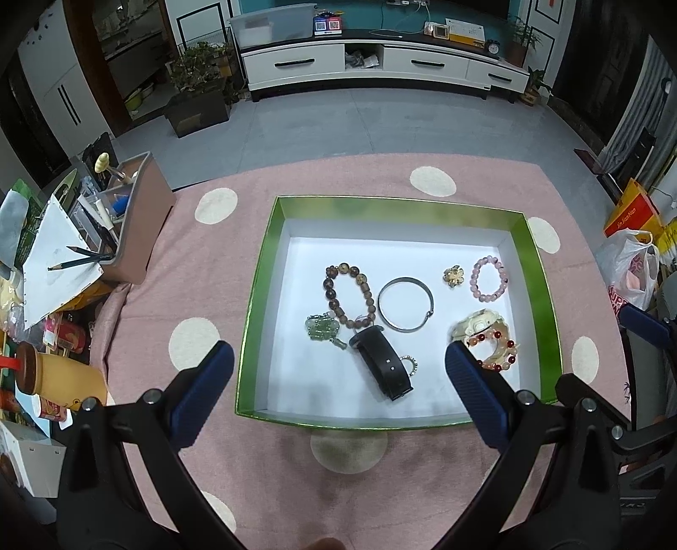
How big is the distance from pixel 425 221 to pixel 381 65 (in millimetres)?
1578

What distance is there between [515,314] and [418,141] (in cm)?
111.4

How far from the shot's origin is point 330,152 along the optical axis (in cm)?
107.7

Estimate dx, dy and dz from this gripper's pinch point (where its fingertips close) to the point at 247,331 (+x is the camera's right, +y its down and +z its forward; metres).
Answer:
(-0.070, 0.014, 0.057)

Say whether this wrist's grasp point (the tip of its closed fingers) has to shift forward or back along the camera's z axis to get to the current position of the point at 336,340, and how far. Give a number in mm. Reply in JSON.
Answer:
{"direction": "forward", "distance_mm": 121}

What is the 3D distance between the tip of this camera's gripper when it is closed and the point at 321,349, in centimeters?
12.7

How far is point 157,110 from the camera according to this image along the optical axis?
1606 millimetres

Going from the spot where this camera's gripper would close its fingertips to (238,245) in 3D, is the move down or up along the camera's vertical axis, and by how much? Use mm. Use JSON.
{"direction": "up", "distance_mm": 64}

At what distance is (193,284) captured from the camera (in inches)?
11.34

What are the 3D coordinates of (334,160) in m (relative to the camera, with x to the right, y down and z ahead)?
(-0.006, -0.164, 0.374)

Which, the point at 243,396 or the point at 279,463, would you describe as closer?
the point at 243,396

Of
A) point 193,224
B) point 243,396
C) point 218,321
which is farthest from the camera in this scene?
point 193,224

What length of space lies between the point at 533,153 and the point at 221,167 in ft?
5.736

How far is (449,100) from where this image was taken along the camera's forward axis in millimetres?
1367

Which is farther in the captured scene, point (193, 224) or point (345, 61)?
point (345, 61)

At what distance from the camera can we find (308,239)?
309 millimetres

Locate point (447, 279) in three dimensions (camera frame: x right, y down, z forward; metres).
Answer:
(0.123, 0.013, 0.274)

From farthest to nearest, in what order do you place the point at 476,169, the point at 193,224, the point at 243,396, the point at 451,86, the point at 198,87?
the point at 451,86
the point at 198,87
the point at 476,169
the point at 193,224
the point at 243,396

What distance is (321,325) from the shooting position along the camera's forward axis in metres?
0.248

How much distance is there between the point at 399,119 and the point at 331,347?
135.4 cm

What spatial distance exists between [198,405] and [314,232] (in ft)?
0.804

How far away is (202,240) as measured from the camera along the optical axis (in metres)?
0.320

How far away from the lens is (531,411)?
0.055 meters

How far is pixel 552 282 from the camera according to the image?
10.70 inches

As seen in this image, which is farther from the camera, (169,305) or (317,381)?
(169,305)

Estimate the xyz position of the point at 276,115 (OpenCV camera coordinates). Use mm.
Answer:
(-352, -865, 1265)

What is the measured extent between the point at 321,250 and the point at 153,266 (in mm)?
245
